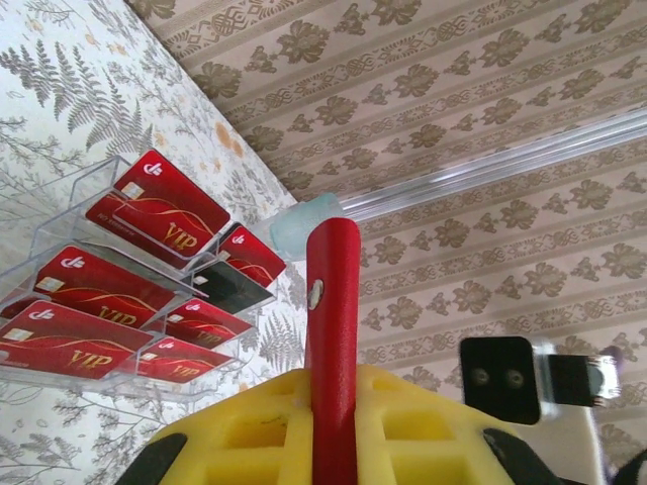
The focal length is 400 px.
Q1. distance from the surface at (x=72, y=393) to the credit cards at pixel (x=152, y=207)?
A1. 13.6 cm

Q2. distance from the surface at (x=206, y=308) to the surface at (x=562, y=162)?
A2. 78.9 cm

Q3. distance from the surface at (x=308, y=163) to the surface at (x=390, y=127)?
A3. 16.9 cm

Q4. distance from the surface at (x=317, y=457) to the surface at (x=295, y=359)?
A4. 56.7 cm

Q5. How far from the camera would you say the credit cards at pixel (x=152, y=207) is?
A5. 24.6 cm

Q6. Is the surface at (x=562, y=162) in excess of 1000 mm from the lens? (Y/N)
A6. N

